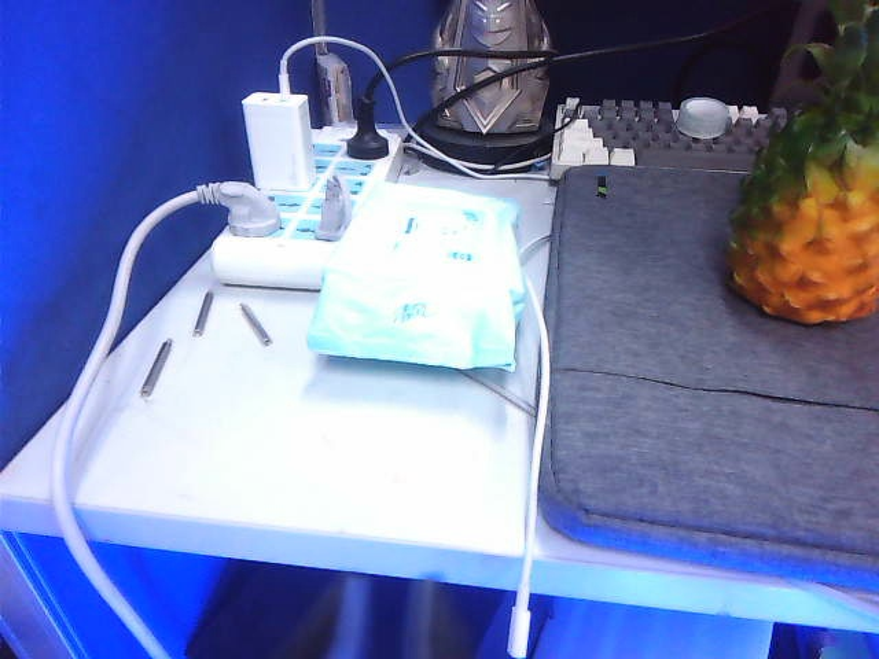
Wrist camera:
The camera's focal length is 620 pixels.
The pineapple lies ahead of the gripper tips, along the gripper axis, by 11 inches.
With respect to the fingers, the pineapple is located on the right.
